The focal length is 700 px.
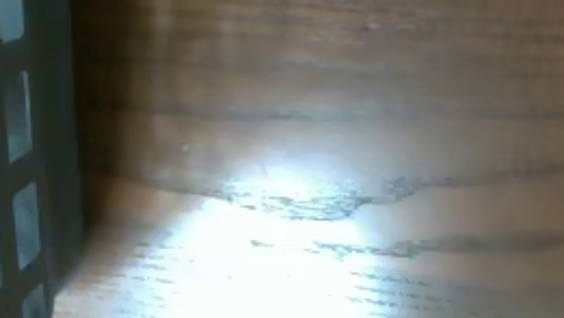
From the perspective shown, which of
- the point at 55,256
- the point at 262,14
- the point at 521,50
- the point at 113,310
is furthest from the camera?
the point at 113,310

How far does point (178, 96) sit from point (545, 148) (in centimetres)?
12.9

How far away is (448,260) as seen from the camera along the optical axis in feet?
0.80

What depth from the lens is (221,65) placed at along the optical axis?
0.25 m

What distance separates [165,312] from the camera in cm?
28.8

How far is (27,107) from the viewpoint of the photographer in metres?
0.22

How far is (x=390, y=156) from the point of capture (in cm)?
23.9

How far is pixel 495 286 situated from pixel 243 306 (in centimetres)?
9.7

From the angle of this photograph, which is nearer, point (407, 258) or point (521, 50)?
point (521, 50)

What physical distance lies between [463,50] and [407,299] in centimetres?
9.3

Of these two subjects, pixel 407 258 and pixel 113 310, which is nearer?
pixel 407 258

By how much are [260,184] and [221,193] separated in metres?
0.02

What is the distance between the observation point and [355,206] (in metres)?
0.25

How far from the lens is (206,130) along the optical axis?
0.26 metres

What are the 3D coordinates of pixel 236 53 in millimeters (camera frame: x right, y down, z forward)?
(-15, -37, 245)

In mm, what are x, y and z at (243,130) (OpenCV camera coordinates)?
(-13, -10, 253)

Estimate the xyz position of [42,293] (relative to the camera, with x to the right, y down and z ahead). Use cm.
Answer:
(-7.9, 4.4, 24.2)

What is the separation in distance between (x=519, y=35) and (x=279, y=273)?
12.3 cm

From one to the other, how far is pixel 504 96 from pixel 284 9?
78 mm

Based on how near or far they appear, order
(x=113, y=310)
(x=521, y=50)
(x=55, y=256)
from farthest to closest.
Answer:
1. (x=113, y=310)
2. (x=55, y=256)
3. (x=521, y=50)

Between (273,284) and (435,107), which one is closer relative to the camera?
(435,107)

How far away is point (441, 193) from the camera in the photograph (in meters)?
0.24

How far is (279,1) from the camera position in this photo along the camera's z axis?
235 millimetres
